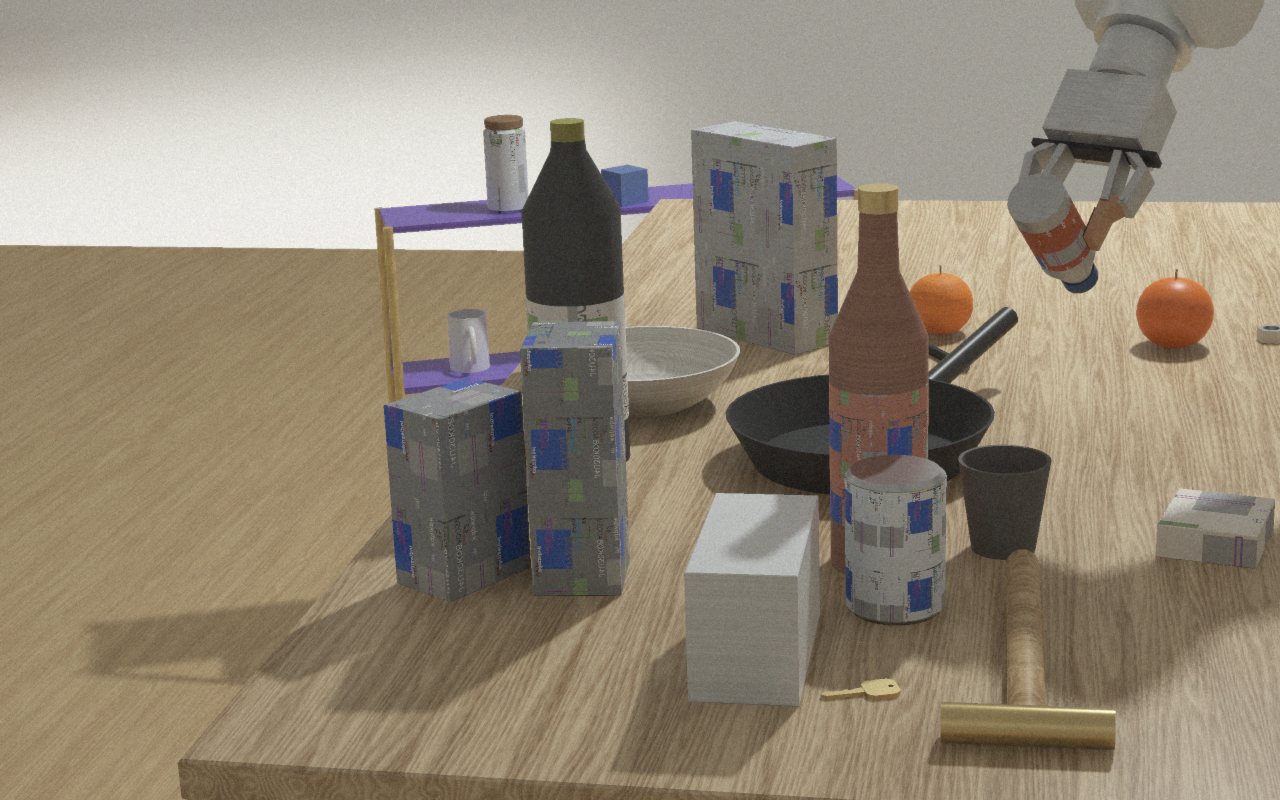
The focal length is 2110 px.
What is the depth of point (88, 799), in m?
3.25
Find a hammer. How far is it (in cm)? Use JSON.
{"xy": [1026, 685], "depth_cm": 139.0}
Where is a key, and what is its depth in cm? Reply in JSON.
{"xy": [869, 690], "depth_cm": 144.1}
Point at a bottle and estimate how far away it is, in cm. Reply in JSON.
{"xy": [875, 359], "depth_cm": 158.3}
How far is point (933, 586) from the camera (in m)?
1.55
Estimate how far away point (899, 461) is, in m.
1.57
